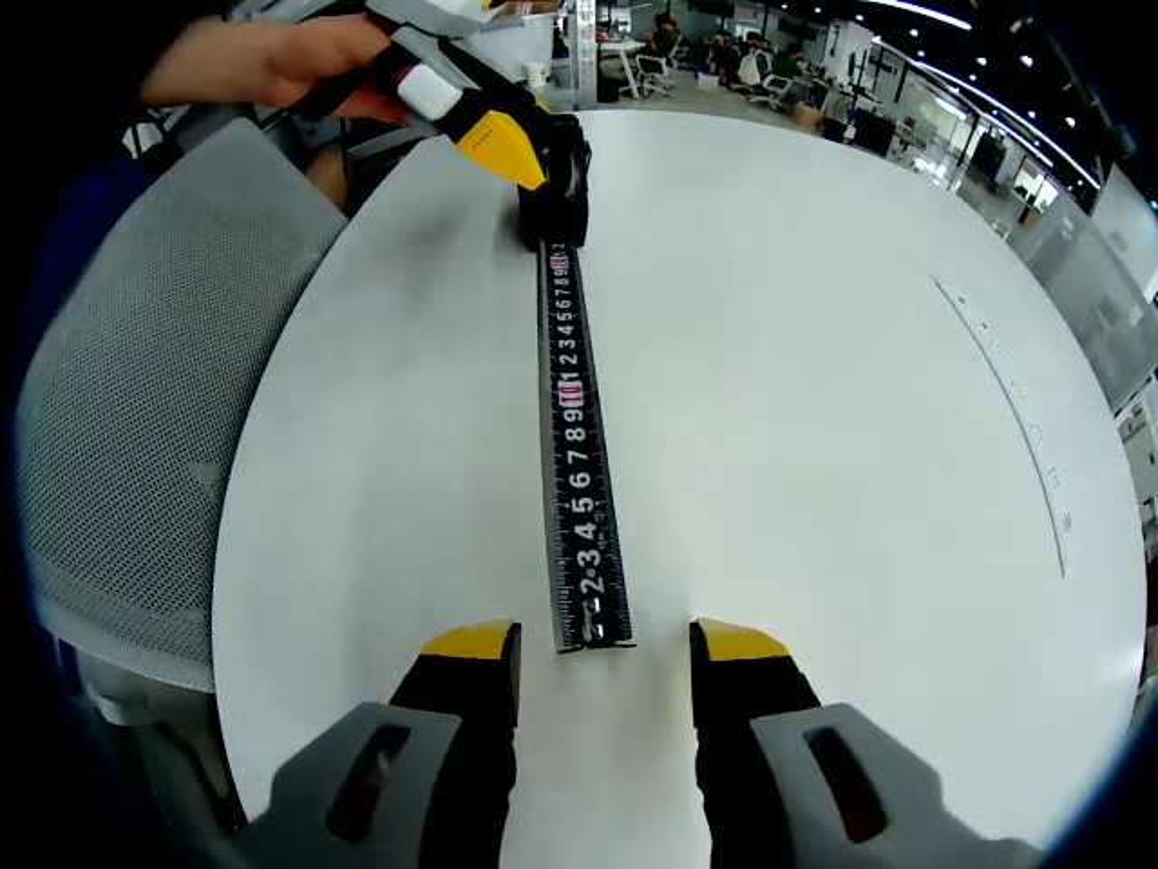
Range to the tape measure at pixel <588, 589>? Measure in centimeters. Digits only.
12.3
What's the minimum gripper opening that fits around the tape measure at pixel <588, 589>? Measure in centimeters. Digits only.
2.4
